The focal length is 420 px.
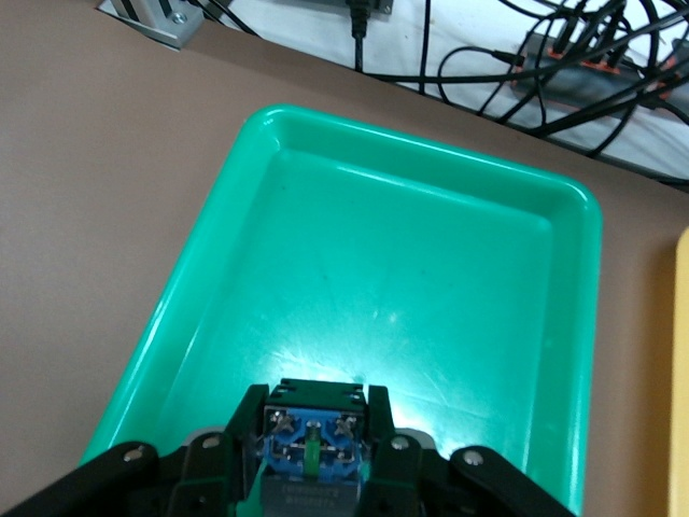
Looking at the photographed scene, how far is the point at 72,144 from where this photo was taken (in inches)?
12.28

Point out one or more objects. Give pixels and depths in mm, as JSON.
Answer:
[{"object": "button", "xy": [315, 432], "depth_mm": 134}, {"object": "green tray", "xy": [408, 270], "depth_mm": 282}]

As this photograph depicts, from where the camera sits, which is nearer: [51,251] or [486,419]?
[486,419]

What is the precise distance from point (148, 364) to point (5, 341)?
103 mm

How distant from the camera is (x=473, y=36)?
35.7 cm

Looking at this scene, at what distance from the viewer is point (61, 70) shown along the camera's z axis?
33.9 centimetres

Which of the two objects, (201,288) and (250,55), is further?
(250,55)

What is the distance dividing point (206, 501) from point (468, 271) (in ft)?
0.75

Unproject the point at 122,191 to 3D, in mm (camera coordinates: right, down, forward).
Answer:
(-162, -50, 298)

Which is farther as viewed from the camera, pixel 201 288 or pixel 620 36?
pixel 620 36

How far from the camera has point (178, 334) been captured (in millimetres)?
249

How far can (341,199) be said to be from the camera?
0.30m

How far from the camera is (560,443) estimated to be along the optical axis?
0.23 metres

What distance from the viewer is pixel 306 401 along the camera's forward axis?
0.14 metres

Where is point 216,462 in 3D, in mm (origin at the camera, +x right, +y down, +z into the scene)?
(-34, 53, 108)

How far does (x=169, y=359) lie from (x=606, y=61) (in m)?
0.39

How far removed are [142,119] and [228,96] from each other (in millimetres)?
69

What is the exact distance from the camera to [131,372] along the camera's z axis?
0.23m
